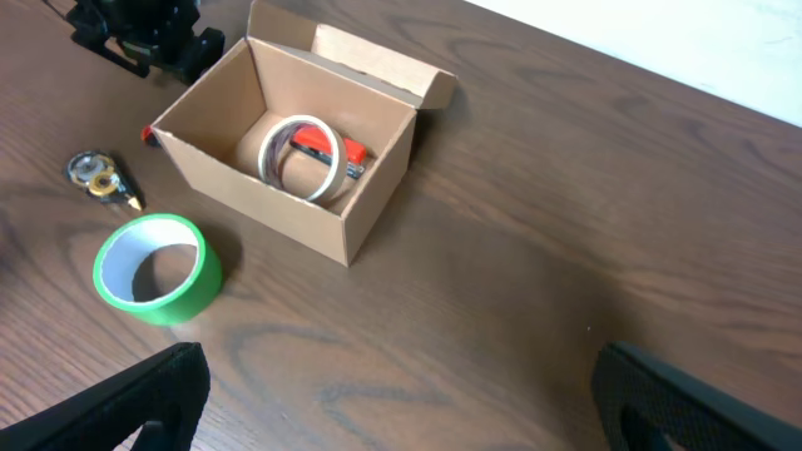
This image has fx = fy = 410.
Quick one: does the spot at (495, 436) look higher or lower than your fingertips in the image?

lower

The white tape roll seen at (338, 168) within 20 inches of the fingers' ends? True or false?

true

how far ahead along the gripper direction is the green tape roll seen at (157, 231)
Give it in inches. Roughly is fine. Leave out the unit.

10

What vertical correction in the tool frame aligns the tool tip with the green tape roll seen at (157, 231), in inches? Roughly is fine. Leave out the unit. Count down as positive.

4

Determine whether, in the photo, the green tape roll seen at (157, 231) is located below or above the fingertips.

above

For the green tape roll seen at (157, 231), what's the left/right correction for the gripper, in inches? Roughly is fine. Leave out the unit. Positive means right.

-9

